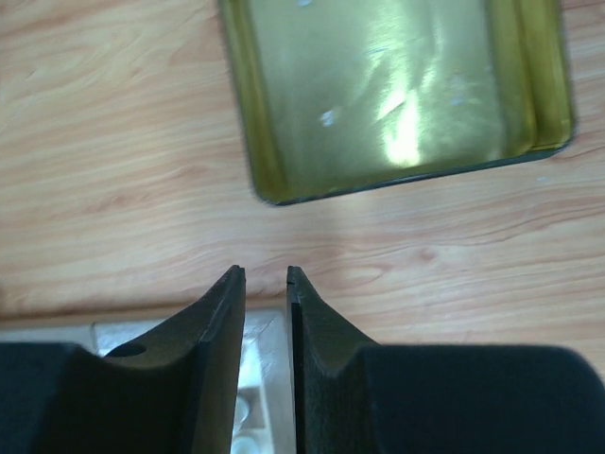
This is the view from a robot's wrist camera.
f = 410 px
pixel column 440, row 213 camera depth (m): 0.270
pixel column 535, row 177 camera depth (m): 0.259
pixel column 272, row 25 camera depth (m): 0.270
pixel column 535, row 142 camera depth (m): 0.250
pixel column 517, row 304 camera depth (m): 0.269
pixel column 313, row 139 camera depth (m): 0.274
